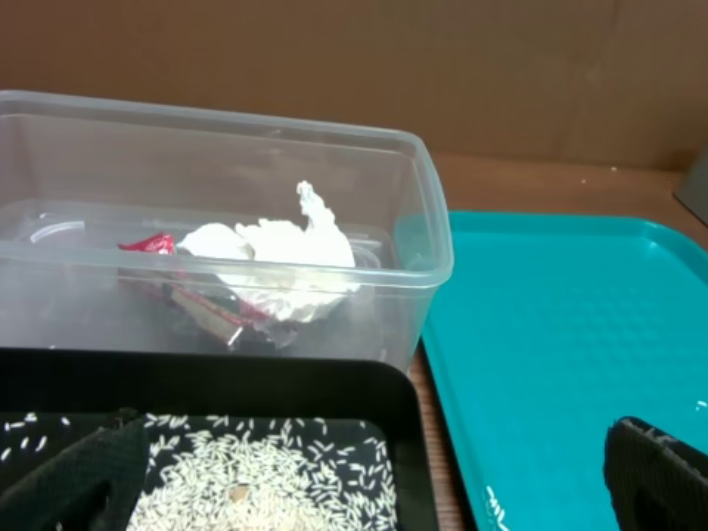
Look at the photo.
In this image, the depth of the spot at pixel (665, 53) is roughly 545 millimeters.
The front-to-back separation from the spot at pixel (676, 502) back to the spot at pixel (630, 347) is 273 millimeters.
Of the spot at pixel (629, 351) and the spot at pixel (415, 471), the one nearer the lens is the spot at pixel (415, 471).
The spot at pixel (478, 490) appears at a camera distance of 241 millimeters.
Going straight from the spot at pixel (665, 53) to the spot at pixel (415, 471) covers 581 millimeters.
